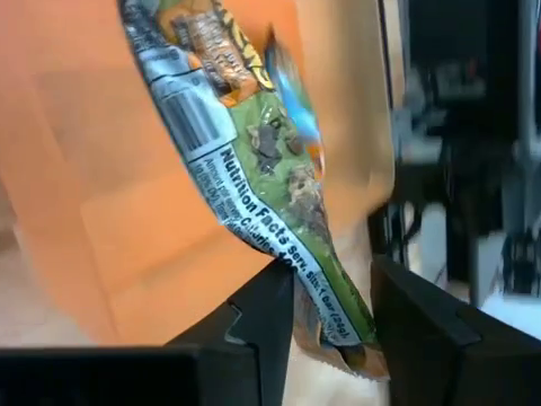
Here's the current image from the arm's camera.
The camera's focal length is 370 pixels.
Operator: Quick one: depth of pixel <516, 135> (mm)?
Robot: 593 mm
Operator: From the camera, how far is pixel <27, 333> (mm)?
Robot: 158 mm
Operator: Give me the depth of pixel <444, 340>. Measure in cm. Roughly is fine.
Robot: 6 cm
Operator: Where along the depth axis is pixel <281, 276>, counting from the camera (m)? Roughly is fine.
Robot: 0.09 m
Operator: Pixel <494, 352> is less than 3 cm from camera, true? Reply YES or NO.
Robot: NO
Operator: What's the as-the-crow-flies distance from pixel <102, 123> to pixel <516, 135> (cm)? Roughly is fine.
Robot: 66 cm
